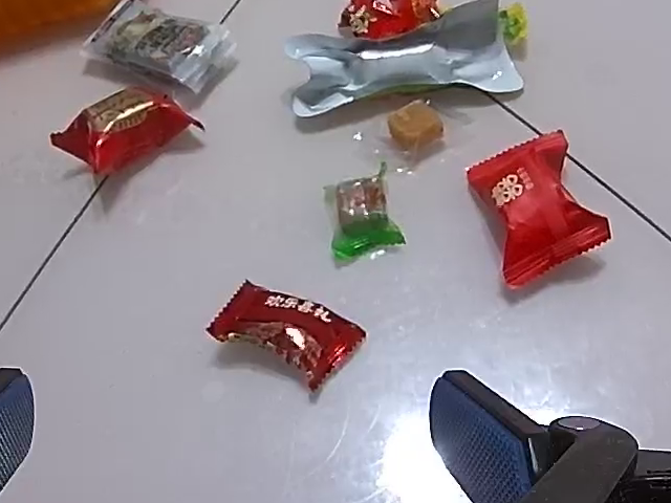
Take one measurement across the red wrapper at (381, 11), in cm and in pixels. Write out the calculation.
Actual span ≈ 5.4 cm
Edge pixels: (340, 17), (439, 5)
Span in the image = sqrt((439 - 340)^2 + (17 - 5)^2) = 100 px
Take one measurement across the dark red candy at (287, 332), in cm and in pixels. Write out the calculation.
Actual span ≈ 5.4 cm
Edge pixels: (229, 301), (345, 363)
Span in the image = sqrt((345 - 229)^2 + (363 - 301)^2) = 132 px
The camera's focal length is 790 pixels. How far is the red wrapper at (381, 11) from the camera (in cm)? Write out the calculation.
Depth = focal length * actual span / span in the image = 790 * 5.4 / 100 = 42.7 cm
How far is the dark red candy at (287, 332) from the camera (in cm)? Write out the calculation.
Depth = focal length * actual span / span in the image = 790 * 5.4 / 132 = 32.3 cm
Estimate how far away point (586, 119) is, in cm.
35.4
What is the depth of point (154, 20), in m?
0.439
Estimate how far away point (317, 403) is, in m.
0.298
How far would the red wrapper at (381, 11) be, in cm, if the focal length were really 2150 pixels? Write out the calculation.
Depth = focal length * actual span / span in the image = 2150 * 5.4 / 100 = 116.1 cm
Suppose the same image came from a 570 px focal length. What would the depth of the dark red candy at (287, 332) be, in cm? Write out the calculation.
Depth = focal length * actual span / span in the image = 570 * 5.4 / 132 = 23.3 cm
